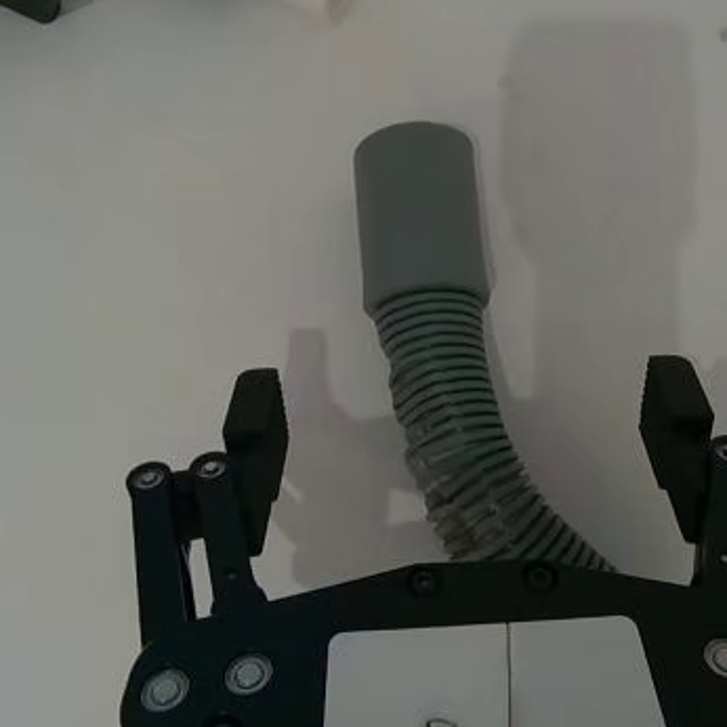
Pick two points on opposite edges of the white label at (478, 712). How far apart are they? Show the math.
Real size ≈ 4.0 cm
Opposite edges: (326, 712), (660, 712)
Size in pixels = 660 − 326 = 334 px
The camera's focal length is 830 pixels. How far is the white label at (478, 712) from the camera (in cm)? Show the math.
Distance from the camera = focal length × real size / size in pixels = 830 × 4.0 / 334 = 9.9 cm
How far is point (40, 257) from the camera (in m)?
0.209
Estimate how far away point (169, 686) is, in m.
0.102
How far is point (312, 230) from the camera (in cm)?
20.8
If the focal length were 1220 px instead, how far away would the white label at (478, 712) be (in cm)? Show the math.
Distance from the camera = focal length × real size / size in pixels = 1220 × 4.0 / 334 = 14.6 cm
